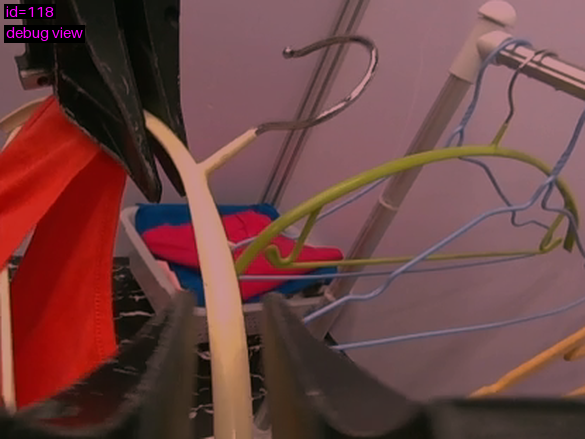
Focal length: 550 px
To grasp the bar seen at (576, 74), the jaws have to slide right.
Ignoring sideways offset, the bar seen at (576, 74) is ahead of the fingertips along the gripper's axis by 0.264 metres.
